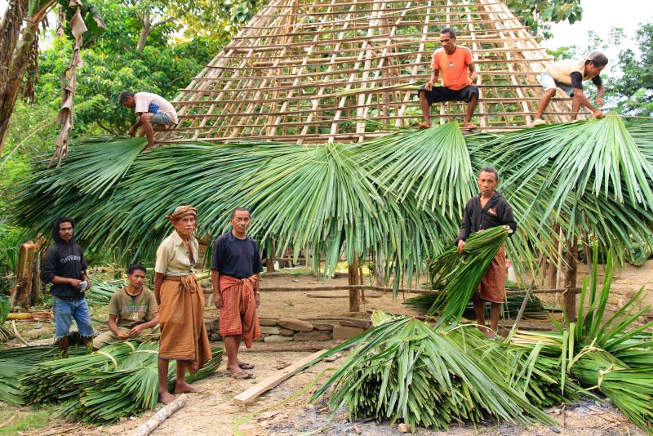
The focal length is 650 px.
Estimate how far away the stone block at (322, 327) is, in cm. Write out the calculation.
Endpoints: (312, 324), (333, 326)
Real size ≈ 20.5 cm
Size in the image = √((333 - 312)² + (326 - 324)²) = 21 px
Distance from the camera = focal length × real size / size in the image = 650 × 20.5 / 21 = 634.5 cm
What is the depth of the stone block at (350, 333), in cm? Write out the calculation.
Endpoints: (333, 328), (363, 331)
Real size ≈ 29.9 cm
Size in the image = √((363 - 333)² + (331 - 328)²) = 30 px
Distance from the camera = focal length × real size / size in the image = 650 × 29.9 / 30 = 647.8 cm
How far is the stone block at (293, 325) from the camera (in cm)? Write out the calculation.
Endpoints: (277, 321), (313, 328)
Real size ≈ 36.8 cm
Size in the image = √((313 - 277)² + (328 - 321)²) = 37 px
Distance from the camera = focal length × real size / size in the image = 650 × 36.8 / 37 = 646.5 cm
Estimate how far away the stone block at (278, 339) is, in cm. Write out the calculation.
Endpoints: (263, 339), (292, 338)
Real size ≈ 29.0 cm
Size in the image = √((292 - 263)² + (339 - 338)²) = 29 px
Distance from the camera = focal length × real size / size in the image = 650 × 29.0 / 29 = 650.0 cm
